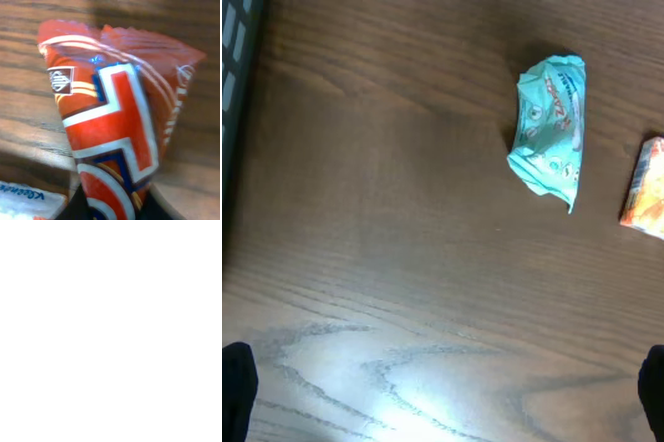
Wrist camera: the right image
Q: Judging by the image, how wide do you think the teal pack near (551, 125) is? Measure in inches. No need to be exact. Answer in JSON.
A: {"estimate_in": 2}
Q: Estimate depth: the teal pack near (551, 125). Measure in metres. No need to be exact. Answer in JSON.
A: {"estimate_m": 0.31}
